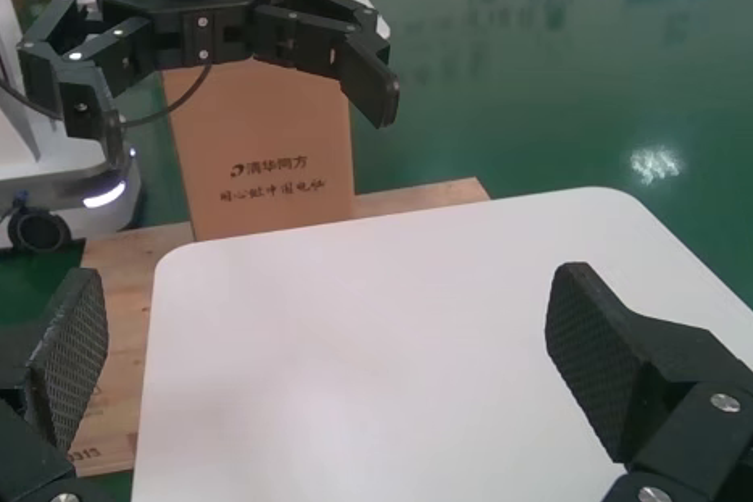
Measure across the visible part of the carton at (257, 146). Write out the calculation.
Real size ≈ 37.0 cm
Edge pixels: (178, 158), (350, 133)
Size in pixels = √((350 - 178)² + (158 - 133)²) = 174 px
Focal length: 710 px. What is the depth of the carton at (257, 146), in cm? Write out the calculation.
Depth = focal length × real size / size in pixels = 710 × 37.0 / 174 = 151.0 cm
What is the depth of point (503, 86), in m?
2.607
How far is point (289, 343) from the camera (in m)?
0.680
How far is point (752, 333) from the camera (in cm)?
64.9
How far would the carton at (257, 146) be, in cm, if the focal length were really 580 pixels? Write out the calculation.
Depth = focal length × real size / size in pixels = 580 × 37.0 / 174 = 123.3 cm
